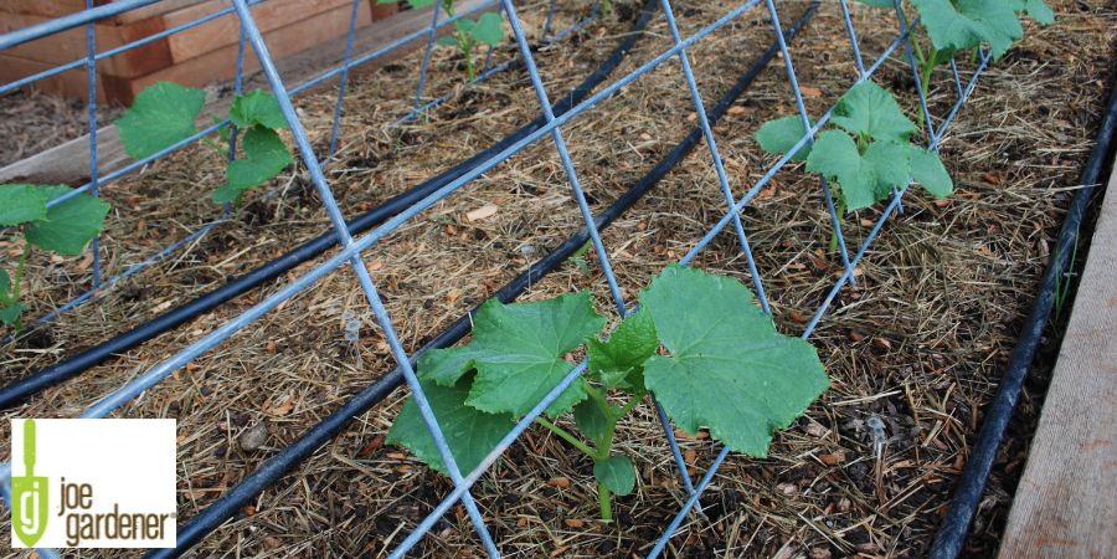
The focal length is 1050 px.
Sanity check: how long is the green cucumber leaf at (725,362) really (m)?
approx. 0.110 m

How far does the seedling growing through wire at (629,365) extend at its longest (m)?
approx. 0.234 m

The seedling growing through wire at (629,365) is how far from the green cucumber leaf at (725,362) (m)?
approx. 0.055 m

